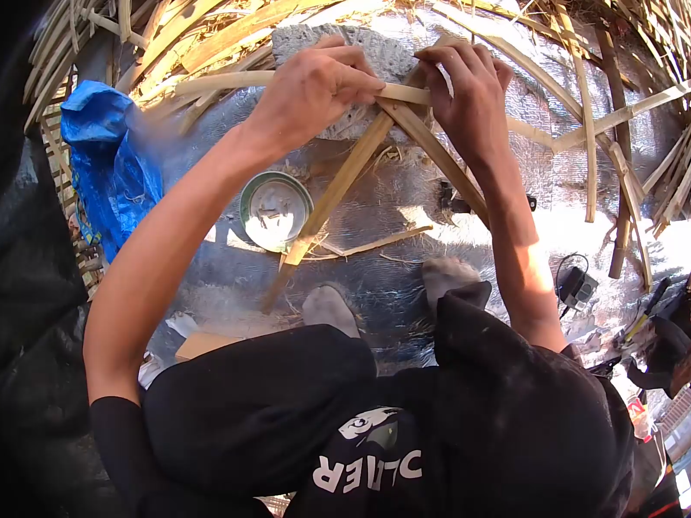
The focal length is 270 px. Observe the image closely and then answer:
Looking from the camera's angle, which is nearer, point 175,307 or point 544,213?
point 544,213

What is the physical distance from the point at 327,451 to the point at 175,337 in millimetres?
664

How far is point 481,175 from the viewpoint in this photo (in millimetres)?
242

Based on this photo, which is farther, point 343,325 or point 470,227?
point 343,325

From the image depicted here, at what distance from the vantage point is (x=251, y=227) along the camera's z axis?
1.464 ft

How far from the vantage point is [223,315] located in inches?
21.57

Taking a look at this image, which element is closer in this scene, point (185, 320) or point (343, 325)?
point (343, 325)

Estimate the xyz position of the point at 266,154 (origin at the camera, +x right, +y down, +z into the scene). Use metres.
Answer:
(-0.067, -0.085, 0.201)

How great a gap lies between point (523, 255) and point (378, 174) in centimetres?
23.3

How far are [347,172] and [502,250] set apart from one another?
0.692 feet

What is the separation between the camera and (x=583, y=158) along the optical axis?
299mm

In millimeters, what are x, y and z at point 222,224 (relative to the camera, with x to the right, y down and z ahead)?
(-238, -64, 467)

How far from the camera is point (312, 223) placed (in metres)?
0.342

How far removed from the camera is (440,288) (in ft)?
1.356

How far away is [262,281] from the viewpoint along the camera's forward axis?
49.9cm

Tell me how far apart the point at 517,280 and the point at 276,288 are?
1.158ft

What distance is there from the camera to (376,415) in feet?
0.792

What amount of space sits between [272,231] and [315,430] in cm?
32.2

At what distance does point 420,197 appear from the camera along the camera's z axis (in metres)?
0.387

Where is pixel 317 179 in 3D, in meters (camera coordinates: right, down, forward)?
(-0.046, -0.125, 0.404)

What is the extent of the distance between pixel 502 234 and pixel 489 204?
0.135ft
